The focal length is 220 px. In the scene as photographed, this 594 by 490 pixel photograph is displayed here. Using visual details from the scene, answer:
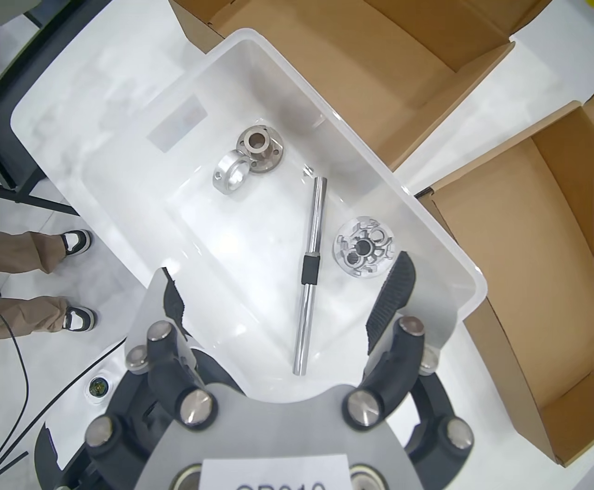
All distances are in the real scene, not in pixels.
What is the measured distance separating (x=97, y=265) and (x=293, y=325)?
42.31 inches

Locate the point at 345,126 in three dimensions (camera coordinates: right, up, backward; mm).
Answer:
(43, 92, -182)

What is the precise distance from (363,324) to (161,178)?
27.3cm

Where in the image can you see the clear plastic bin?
[222,260]

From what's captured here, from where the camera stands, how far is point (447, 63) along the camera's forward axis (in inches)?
10.27

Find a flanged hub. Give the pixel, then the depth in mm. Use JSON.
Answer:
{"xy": [260, 146], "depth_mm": 248}

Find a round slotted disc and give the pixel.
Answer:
(364,248)

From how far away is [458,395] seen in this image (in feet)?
0.799

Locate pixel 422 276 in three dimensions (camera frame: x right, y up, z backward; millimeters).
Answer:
(48, -15, -83)

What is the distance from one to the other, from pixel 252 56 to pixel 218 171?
0.113m

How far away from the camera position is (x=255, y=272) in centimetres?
25.3

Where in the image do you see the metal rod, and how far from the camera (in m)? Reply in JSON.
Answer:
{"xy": [309, 274], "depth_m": 0.242}

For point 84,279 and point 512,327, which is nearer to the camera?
point 512,327

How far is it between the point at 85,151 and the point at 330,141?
312mm

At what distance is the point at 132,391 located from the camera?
68mm

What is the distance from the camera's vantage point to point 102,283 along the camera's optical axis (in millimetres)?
911

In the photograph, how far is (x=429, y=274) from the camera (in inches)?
3.34

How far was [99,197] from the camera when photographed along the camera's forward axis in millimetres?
175

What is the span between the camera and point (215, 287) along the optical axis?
0.249 m

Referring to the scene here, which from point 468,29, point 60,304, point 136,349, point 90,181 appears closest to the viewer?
point 136,349

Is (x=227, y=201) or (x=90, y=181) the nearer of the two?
(x=90, y=181)

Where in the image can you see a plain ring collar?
(231, 171)
